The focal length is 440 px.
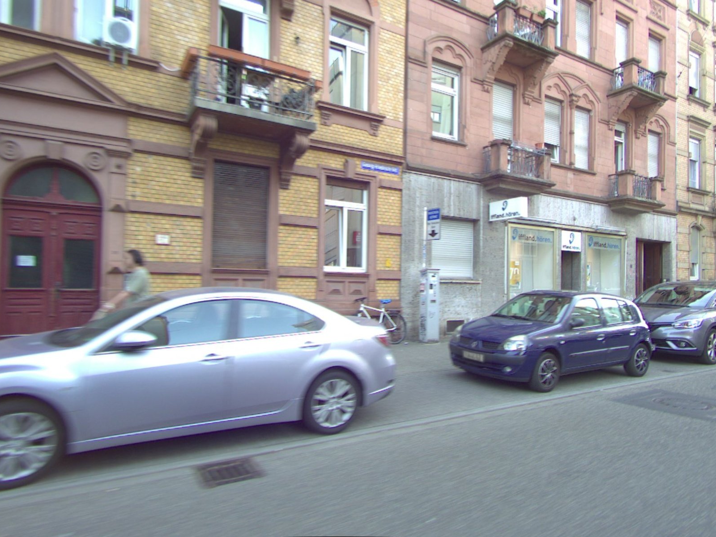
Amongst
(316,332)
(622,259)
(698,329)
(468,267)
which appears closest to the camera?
(316,332)

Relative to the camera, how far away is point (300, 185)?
9611 mm

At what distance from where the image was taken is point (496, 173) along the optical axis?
1182 centimetres

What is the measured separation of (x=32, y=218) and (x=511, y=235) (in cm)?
1174

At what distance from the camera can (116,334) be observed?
3665 mm

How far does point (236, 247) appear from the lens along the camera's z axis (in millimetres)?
8997

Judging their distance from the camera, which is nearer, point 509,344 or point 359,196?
point 509,344

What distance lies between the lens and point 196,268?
27.6ft

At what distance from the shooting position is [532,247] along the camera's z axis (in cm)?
1463

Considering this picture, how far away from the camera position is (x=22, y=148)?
278 inches

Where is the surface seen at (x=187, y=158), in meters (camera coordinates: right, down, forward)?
(-3.30, -2.04, 8.40)

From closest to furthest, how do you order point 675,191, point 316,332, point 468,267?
point 316,332
point 468,267
point 675,191

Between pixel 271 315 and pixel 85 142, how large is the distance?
194 inches

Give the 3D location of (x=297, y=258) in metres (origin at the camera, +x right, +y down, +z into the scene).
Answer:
(-1.33, -0.20, 9.59)

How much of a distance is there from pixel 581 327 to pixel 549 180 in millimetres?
6865

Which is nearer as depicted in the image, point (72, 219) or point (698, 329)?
point (72, 219)

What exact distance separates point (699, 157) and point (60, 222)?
2329 cm

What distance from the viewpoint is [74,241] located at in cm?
769

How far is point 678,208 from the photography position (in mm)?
18287

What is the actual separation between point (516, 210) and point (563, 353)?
5.64 m

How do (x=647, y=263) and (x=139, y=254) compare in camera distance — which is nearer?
(x=139, y=254)

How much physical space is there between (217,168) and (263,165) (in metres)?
1.01

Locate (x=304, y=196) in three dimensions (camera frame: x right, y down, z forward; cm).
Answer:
(-118, -152, 970)
